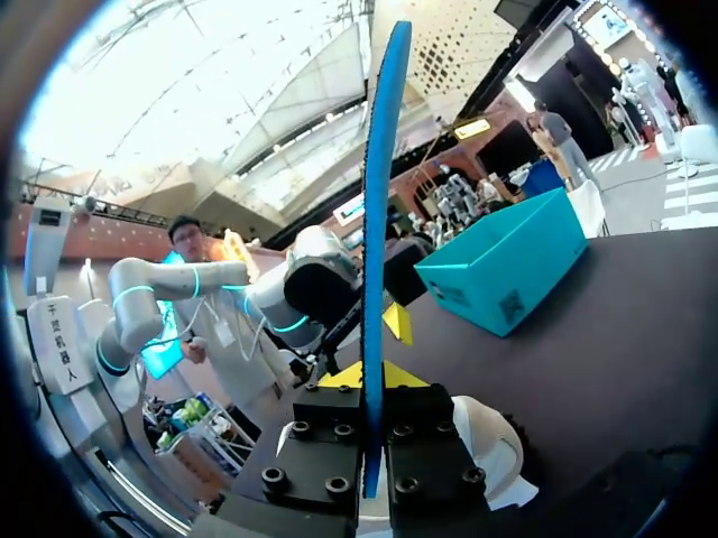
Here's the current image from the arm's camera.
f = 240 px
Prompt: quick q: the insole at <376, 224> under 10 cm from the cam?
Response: Yes

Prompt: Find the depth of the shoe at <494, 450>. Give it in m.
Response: 0.102 m

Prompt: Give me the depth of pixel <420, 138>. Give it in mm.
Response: 6594 mm

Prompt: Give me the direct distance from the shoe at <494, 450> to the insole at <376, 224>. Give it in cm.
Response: 14.7 cm

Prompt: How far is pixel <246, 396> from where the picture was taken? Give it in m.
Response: 0.846 m

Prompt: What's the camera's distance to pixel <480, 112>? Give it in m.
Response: 5.183 m

